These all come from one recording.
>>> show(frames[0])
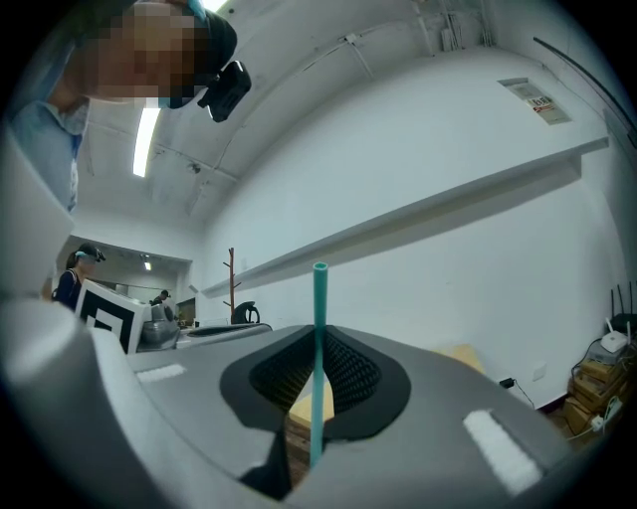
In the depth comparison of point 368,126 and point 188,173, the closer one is point 368,126.
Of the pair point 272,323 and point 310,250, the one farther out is point 272,323.
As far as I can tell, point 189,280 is 2.47 m from the camera.
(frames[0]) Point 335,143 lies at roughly 1.04 m from the camera.
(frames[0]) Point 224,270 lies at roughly 1.75 m from the camera.
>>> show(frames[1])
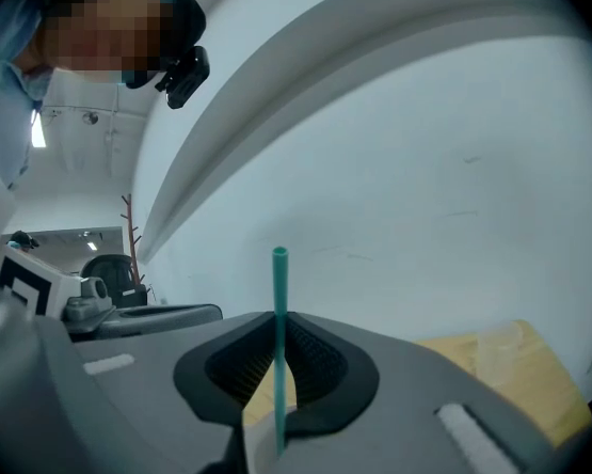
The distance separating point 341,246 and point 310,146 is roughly 0.26 m.
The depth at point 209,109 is 0.38 m.
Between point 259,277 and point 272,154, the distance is 0.39 m.
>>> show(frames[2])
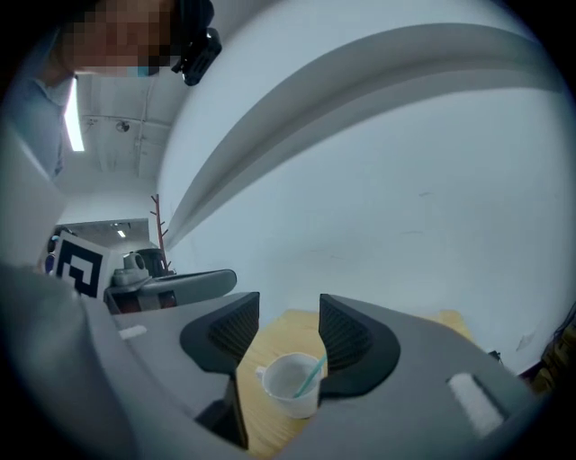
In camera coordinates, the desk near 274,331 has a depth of 0.40 m.
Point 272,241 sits 0.56 m from the camera.
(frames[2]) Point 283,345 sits 0.34 m from the camera.
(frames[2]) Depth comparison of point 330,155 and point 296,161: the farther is point 296,161.
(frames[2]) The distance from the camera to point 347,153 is 0.37 m.
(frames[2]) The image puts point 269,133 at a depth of 0.50 m.
